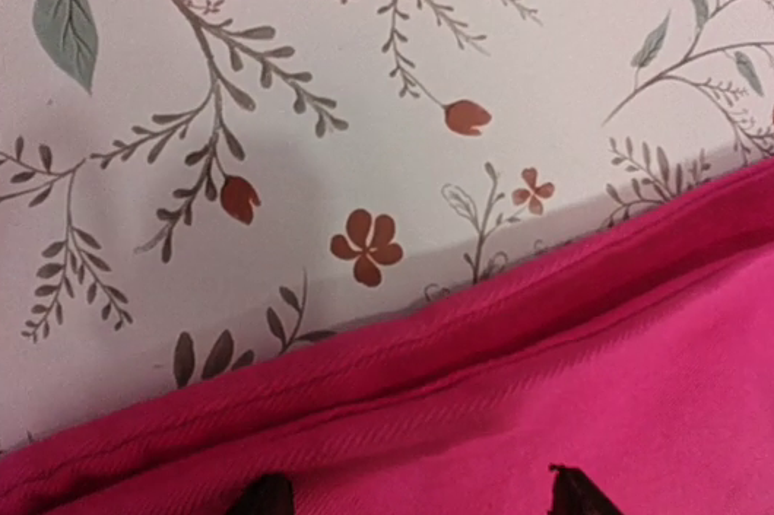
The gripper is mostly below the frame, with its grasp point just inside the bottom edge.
the bare floral cloth at (265, 123) axial distance ahead of gripper	42 millimetres.
the magenta cloth at (692, 355) relative to gripper	80 millimetres right, 0 millimetres up, 41 millimetres forward.
horizontal and vertical end effector correction for the bare floral cloth at (265, 123)	35 millimetres left, 66 millimetres up.
